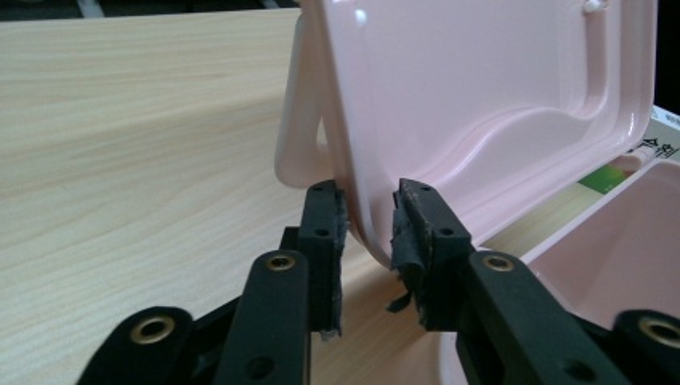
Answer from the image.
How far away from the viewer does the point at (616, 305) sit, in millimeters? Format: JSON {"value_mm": 243}
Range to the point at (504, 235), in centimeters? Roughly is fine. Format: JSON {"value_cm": 31}
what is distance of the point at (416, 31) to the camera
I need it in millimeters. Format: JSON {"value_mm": 165}
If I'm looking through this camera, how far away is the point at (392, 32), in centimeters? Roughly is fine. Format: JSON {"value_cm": 16}
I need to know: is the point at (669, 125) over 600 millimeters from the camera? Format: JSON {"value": false}
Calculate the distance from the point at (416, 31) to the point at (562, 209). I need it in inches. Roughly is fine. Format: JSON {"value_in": 11}
